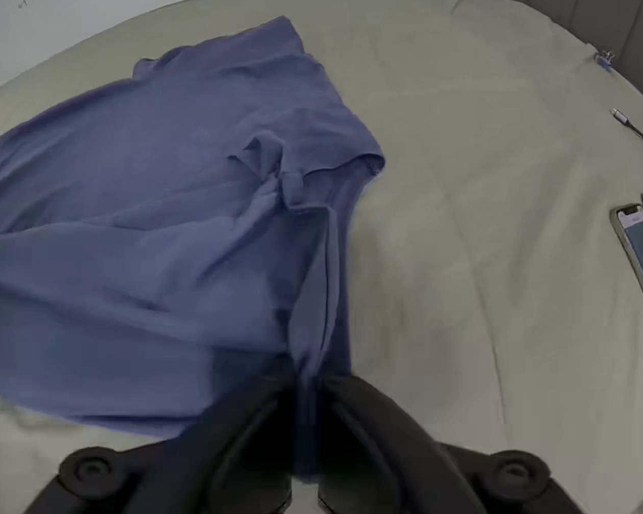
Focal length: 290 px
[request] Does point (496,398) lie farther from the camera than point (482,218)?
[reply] no
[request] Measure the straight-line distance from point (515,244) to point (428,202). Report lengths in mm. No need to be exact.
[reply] about 62 millimetres
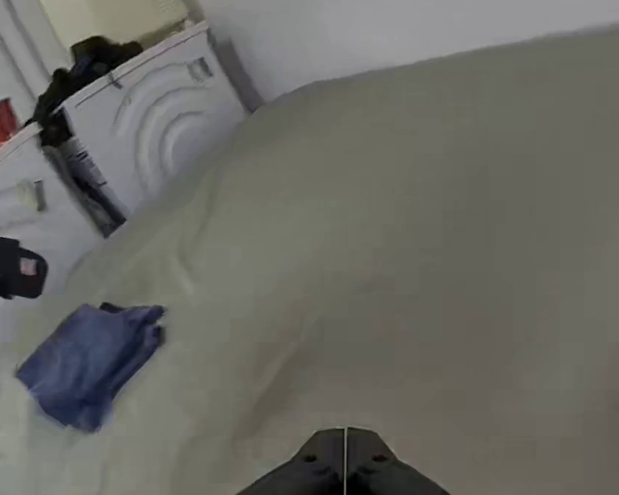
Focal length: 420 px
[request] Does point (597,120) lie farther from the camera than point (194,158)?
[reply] no
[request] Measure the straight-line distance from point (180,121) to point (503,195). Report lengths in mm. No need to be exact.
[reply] about 1062 millimetres
